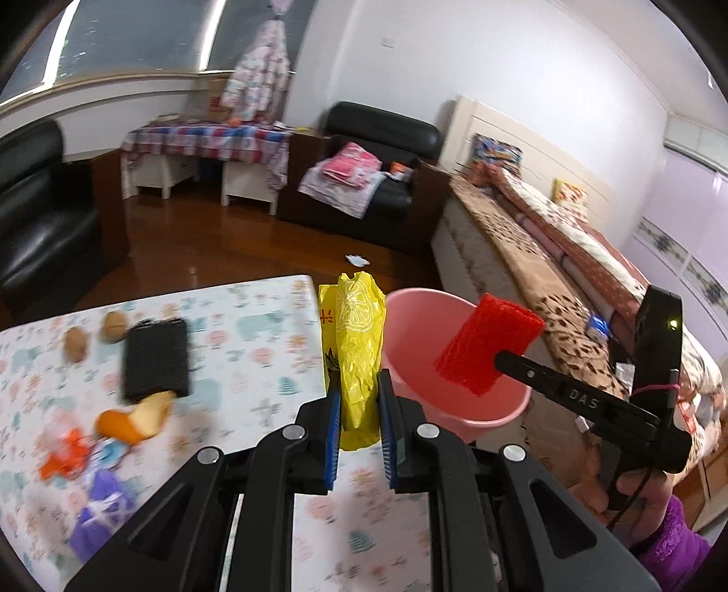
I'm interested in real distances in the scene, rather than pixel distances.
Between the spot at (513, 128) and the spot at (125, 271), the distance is 2614 mm.
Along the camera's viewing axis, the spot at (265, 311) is 336 mm out.
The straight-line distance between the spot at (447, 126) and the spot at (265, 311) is 2132 mm.
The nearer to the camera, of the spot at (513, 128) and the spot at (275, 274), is the spot at (275, 274).
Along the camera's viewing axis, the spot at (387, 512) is 193 mm out.
